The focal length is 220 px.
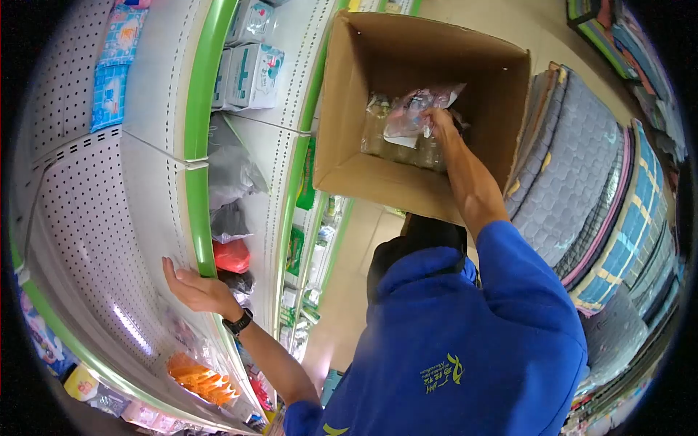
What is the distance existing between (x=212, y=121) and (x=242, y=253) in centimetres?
43.3

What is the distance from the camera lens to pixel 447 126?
1.553 ft

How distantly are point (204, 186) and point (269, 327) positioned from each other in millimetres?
922

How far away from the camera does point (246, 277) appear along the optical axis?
2.488ft

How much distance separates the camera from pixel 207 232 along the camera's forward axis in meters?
0.288

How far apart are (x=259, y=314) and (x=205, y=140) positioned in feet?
3.080

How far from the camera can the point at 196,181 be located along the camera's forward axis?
0.239 metres

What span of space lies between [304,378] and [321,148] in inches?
19.16

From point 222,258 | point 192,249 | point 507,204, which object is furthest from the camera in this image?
point 507,204

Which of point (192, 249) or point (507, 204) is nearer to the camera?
point (192, 249)

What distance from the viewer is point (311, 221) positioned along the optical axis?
100.4 centimetres

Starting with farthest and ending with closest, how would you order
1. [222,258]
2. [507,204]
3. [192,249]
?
1. [507,204]
2. [222,258]
3. [192,249]

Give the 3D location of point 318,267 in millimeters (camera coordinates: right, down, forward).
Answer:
(-266, 403, 1655)

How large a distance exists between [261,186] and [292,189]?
0.294 feet

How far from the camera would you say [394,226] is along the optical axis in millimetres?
1481

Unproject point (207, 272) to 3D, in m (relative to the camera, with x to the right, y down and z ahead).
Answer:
(-0.258, 0.103, 0.324)

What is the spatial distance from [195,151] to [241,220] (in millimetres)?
451

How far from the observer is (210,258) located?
0.317 m

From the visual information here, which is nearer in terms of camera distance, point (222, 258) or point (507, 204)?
point (222, 258)

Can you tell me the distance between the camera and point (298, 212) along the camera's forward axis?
1.008 metres

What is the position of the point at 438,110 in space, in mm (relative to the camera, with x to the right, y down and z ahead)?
(219, -268, 506)

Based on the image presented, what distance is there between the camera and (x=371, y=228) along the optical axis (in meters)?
1.635

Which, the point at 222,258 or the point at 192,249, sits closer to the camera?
the point at 192,249
